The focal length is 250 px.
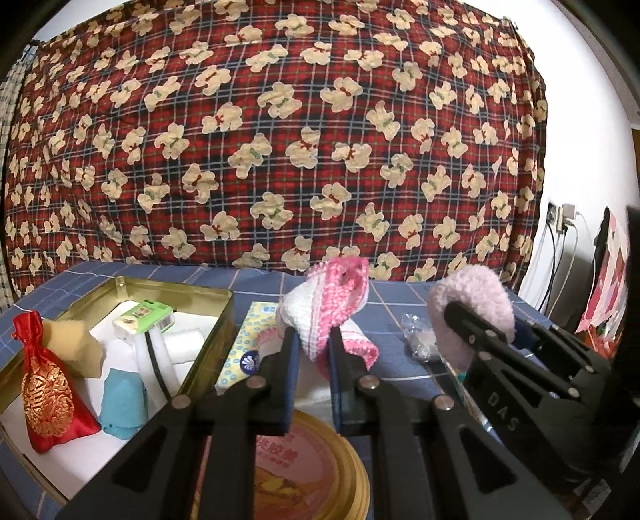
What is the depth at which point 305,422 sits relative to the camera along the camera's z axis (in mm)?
126

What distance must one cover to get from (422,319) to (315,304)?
311mm

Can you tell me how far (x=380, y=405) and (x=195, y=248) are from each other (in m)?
0.47

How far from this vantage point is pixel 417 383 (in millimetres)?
228

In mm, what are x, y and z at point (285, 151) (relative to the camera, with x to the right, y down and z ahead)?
(-48, -212, 388)

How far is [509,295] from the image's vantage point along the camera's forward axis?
1.614ft

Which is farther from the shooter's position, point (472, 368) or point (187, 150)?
point (187, 150)

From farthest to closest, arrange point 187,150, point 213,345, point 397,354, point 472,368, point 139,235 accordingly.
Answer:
point 139,235 → point 187,150 → point 397,354 → point 213,345 → point 472,368

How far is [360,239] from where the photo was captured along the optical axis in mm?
485

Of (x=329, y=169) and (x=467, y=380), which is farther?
(x=329, y=169)

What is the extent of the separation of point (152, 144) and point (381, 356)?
518 mm

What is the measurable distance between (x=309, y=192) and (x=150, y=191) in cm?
31.3

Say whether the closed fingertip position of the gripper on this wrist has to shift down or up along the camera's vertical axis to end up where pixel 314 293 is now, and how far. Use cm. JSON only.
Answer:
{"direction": "up", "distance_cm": 2.5}

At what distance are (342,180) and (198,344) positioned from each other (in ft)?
1.19

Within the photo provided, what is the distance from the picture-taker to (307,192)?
42.6 cm

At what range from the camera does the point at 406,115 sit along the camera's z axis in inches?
15.17

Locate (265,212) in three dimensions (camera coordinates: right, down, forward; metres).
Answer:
(-0.088, -0.111, 0.431)

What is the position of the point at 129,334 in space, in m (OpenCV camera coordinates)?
(-0.199, 0.066, 0.204)

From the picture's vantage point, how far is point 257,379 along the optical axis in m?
0.07

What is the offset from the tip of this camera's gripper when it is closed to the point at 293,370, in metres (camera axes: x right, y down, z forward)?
(-0.007, 0.001, -0.045)

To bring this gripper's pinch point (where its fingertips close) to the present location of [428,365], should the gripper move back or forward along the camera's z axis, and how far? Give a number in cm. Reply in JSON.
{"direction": "forward", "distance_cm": 12.6}

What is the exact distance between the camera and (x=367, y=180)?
1.412ft

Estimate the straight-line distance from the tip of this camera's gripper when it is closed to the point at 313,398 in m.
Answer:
0.05

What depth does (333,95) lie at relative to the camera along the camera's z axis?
35.0 cm

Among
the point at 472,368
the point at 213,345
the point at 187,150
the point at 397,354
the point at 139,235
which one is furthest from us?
the point at 139,235

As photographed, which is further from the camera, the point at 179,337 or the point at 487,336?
the point at 179,337

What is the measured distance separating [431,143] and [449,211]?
0.515 feet
